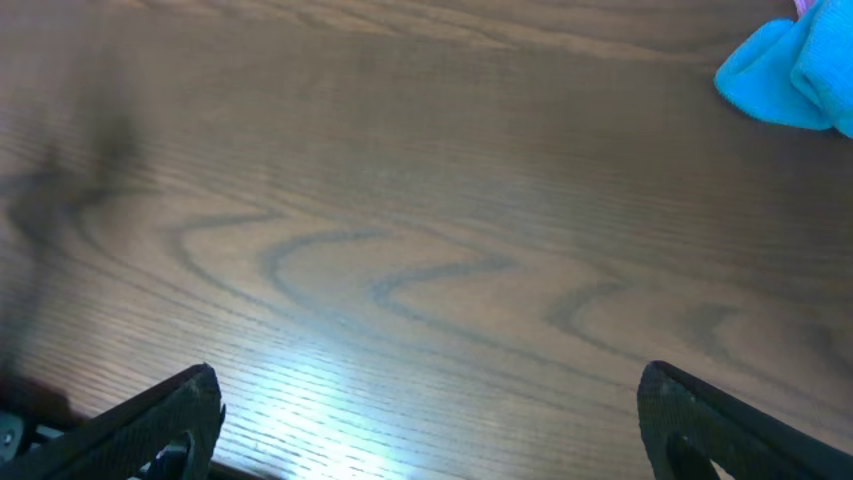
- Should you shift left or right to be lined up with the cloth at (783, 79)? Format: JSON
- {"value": "right"}
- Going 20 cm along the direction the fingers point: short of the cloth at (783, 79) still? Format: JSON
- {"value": true}
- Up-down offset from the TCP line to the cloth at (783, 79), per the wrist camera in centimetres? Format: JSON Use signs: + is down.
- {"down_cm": -4.8}
